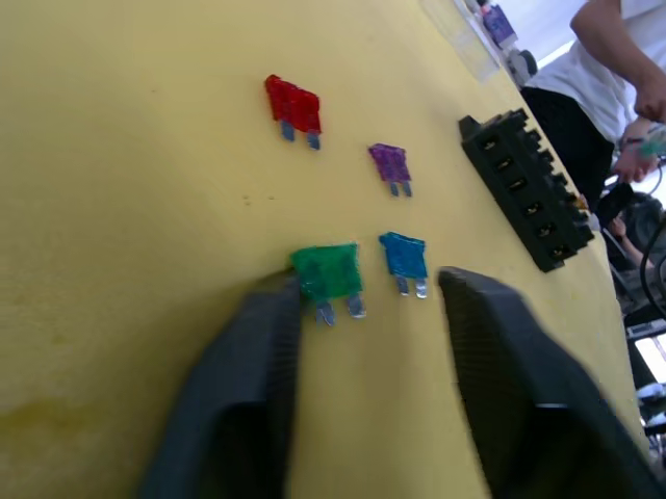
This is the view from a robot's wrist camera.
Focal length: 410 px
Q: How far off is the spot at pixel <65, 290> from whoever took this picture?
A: The spot at pixel <65, 290> lies at roughly 0.059 metres from the camera.
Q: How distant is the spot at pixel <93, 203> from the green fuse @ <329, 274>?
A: The Euclidean distance from the green fuse @ <329, 274> to the spot at pixel <93, 203> measures 0.052 metres.
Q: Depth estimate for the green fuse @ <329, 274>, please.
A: Relative to the camera, the green fuse @ <329, 274> sits at a depth of 0.099 metres.
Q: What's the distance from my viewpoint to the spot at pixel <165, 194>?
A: By my estimate, the spot at pixel <165, 194> is 0.078 metres from the camera.
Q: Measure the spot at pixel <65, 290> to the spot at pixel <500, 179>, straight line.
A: The spot at pixel <65, 290> and the spot at pixel <500, 179> are 0.228 metres apart.
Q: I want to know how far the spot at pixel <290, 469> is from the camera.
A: The spot at pixel <290, 469> sits 0.070 metres from the camera.
